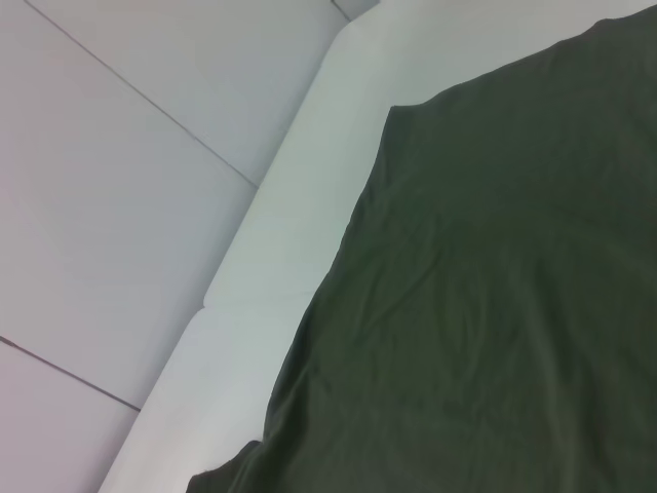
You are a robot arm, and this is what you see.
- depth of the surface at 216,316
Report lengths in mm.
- 822 millimeters from the camera.
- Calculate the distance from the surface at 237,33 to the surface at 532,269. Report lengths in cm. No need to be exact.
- Straight line: 73 centimeters.
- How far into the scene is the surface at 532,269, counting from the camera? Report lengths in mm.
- I'd estimate 457 millimeters.
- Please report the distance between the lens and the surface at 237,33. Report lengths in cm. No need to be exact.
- Close to 102 centimeters.
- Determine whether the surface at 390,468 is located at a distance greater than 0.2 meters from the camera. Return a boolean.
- True
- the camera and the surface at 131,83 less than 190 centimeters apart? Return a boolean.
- True
